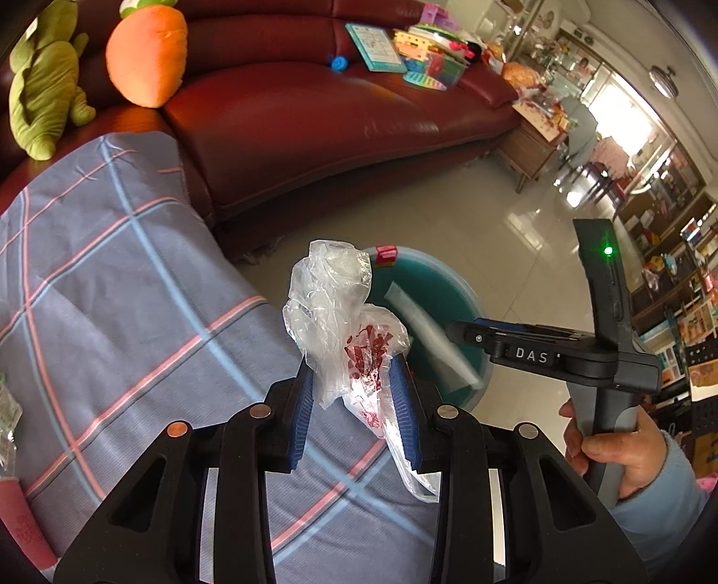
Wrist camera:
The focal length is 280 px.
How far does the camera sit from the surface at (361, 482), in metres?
Approx. 0.163 metres
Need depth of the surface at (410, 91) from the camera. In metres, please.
Approx. 0.787 metres
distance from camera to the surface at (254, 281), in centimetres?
Approx. 74.7 centimetres
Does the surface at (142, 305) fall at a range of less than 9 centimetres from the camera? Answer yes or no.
No
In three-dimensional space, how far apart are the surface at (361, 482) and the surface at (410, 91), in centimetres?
Approx. 108.2 centimetres
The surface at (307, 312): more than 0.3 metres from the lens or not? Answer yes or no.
No
